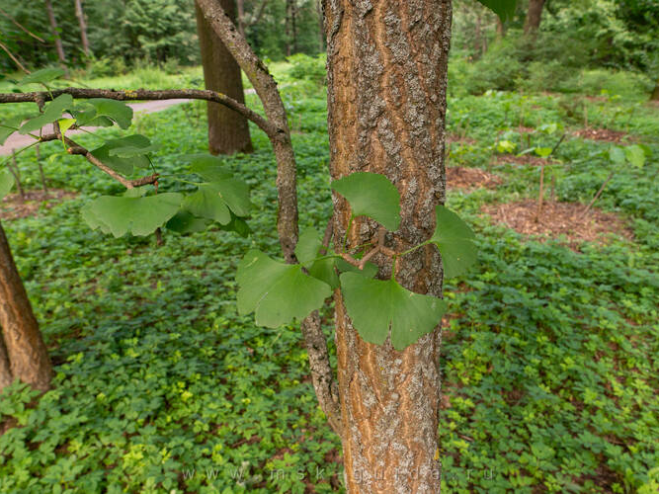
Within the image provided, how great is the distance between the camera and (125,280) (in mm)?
3524

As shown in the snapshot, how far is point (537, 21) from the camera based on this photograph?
12.8 metres

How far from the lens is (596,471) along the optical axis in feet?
6.37

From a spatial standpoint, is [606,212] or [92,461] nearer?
[92,461]

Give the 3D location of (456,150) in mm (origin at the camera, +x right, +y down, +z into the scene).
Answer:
(2171, -1639, 6401)

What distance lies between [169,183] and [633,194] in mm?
6118

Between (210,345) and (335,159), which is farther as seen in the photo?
(210,345)

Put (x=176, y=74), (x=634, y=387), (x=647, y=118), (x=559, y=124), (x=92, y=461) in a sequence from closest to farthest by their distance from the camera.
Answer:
1. (x=92, y=461)
2. (x=634, y=387)
3. (x=559, y=124)
4. (x=647, y=118)
5. (x=176, y=74)

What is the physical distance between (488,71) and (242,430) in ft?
46.4

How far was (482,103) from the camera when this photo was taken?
10645mm

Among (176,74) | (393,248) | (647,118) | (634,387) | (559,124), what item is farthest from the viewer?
(176,74)

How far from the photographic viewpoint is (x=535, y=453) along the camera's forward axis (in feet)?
6.55

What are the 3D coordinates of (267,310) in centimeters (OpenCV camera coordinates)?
(-9, 10, 58)

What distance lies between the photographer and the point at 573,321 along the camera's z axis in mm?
2868

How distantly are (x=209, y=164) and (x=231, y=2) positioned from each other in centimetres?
594

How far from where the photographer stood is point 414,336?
57cm

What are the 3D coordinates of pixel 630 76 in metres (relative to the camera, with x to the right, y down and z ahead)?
(9.91, -5.60, 12.24)

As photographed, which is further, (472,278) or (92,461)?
(472,278)

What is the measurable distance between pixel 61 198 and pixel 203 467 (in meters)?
4.73

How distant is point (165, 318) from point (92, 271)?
1187 millimetres

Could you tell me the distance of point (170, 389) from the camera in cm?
241

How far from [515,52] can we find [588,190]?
10156mm

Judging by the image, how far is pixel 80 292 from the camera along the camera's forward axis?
10.9ft
